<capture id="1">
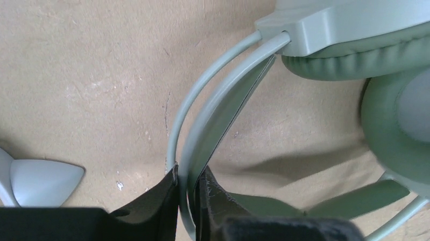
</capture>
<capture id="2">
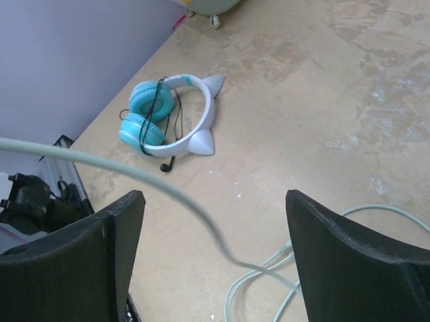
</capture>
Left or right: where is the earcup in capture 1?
right

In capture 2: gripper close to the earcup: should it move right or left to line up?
left

